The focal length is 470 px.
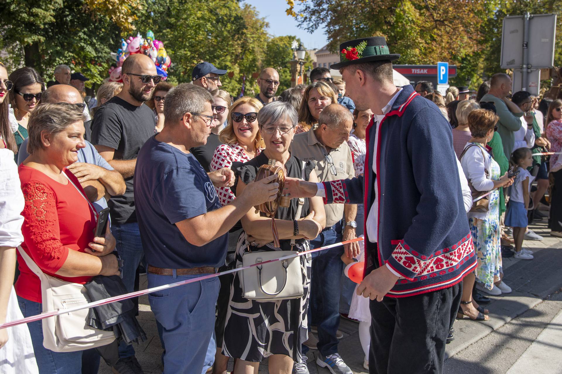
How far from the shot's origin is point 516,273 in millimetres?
5918

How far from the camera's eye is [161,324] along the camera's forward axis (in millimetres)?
2598

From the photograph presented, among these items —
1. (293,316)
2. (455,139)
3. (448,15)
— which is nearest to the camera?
(293,316)

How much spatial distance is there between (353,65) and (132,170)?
73.4 inches

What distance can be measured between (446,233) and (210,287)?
1.30 m

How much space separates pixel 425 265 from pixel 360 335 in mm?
1650

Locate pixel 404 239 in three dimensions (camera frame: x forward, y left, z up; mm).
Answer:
(2115, -557, -236)

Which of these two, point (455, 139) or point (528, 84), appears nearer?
point (455, 139)

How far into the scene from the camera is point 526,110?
7602mm

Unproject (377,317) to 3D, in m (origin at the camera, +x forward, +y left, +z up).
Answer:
(2.55, -0.53, -0.71)

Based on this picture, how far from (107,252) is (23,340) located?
0.55 metres

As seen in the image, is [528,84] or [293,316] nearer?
[293,316]

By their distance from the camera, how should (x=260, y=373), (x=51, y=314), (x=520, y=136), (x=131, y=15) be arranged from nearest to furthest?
1. (x=51, y=314)
2. (x=260, y=373)
3. (x=520, y=136)
4. (x=131, y=15)

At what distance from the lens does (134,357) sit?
11.1 ft

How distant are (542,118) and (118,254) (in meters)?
8.80

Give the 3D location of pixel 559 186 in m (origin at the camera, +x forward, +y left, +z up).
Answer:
(7.51, -4.46, 0.00)

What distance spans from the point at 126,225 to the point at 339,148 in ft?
6.10

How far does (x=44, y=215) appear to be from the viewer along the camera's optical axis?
214cm

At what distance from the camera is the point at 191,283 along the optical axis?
2541mm

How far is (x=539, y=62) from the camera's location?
8.38 meters

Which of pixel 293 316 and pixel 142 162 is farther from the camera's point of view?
pixel 293 316

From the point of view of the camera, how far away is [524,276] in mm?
5793

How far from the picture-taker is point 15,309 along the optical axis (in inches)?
81.4
